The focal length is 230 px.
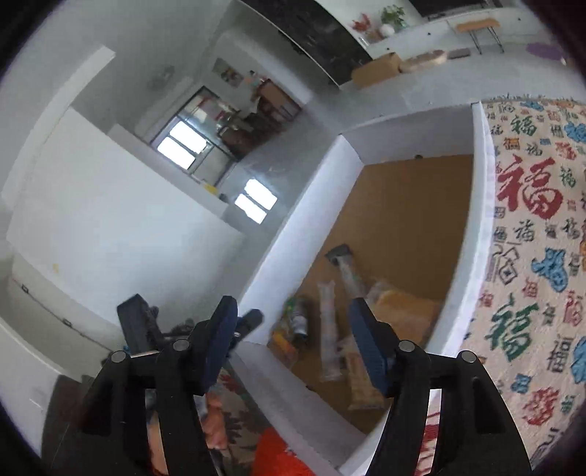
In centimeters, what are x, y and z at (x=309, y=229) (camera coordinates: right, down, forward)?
(3.4, -2.3, 40.1)

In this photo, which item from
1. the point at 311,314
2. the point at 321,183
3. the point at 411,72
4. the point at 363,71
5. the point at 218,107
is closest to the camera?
the point at 311,314

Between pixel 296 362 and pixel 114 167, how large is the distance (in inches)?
78.44

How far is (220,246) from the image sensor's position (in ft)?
6.703

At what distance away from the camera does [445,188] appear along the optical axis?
280mm

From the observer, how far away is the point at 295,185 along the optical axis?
2099 mm

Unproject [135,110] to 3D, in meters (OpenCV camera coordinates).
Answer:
(-3.023, -2.593, 3.090)

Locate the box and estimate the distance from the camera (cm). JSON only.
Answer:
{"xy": [480, 220], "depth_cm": 13.7}

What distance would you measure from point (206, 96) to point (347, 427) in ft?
18.773

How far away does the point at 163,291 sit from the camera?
1795 mm

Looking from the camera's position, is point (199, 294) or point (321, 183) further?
point (199, 294)

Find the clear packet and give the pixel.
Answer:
(328,330)

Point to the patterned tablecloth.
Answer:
(531,220)

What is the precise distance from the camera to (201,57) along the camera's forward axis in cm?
329.9

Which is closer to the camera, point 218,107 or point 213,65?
point 213,65

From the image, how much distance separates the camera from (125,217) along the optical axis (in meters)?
1.512

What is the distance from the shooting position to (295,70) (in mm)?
3209

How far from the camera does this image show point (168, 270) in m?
1.796

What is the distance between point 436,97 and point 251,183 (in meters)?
2.592

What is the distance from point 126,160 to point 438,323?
2105 millimetres
